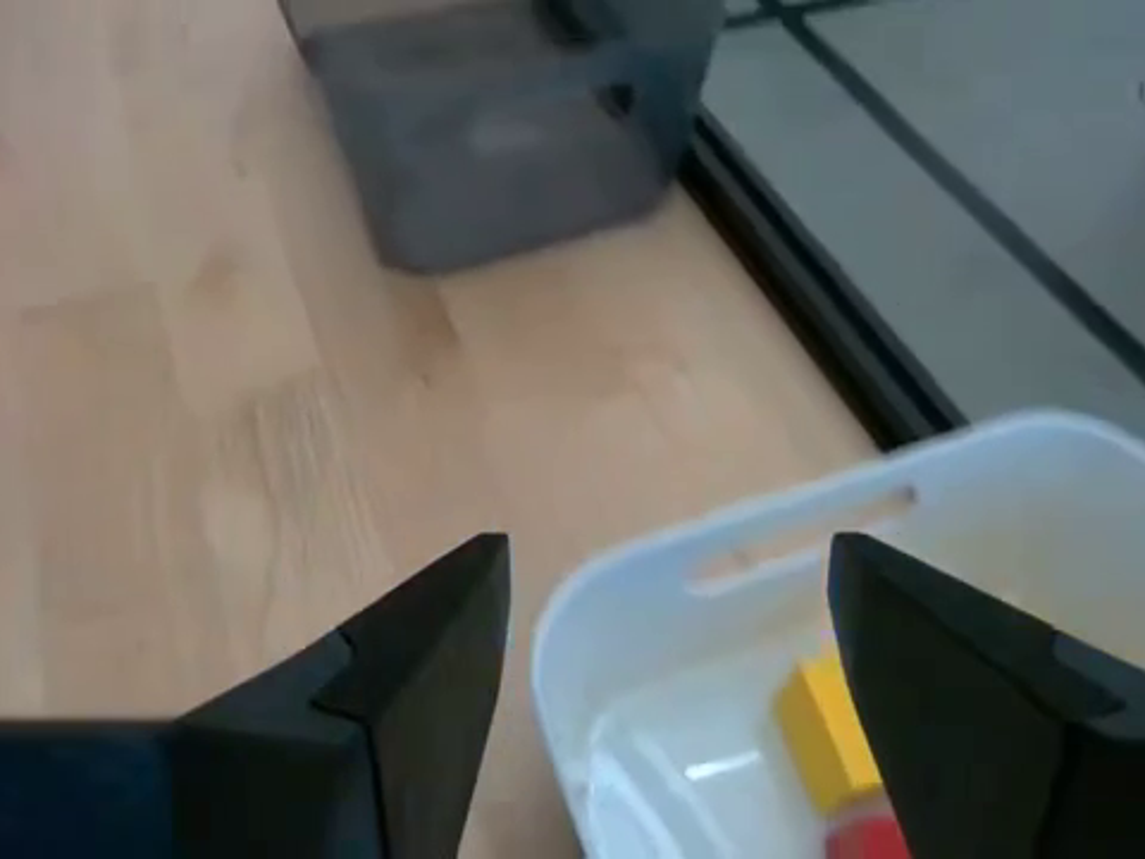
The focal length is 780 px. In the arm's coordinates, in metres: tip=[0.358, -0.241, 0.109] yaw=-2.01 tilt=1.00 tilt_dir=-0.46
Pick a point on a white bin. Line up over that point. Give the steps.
White bin: at (1069, 516)
Going straight down, the gripper lands at: (628, 761)
Error right in the image ~ 0.097 m
Error up in the image ~ 0.038 m
Image right, in the arm's axes = (cos(yaw), sin(yaw)) = (cos(-2.01), sin(-2.01)) = (-0.425, -0.905)
Image up, in the arm's axes = (-sin(yaw), cos(yaw)) = (0.905, -0.425)
Move = error right * image right + error up * image up = 0.097 * (-0.425, -0.905) + 0.038 * (0.905, -0.425) = (-0.007, -0.104) m
Goal = tip + move = (0.358, -0.241) + (-0.007, -0.104) = (0.351, -0.345) m
Length of the move = sqrt((-0.007)**2 + (-0.104)**2) = 0.104 m
Lined up to begin with (within 0.02 m)? 0.104 >= 0.02, so no
